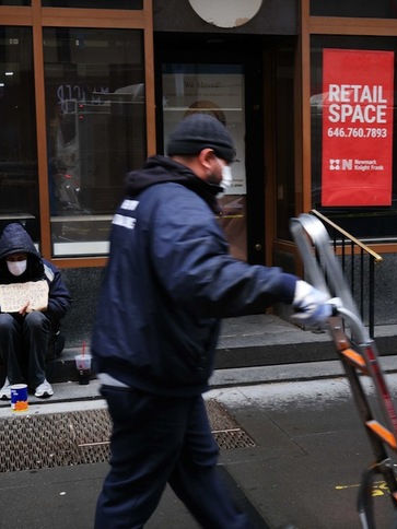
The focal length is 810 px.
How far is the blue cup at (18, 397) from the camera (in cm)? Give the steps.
Edges: (18, 383), (19, 411)
Actual span ≈ 20.3 cm
Span in the image = √((19 − 18)² + (411 − 383)²) = 28 px
Depth = focal length × actual span ÷ span in the image = 810 × 20.3 ÷ 28 = 587.2 cm
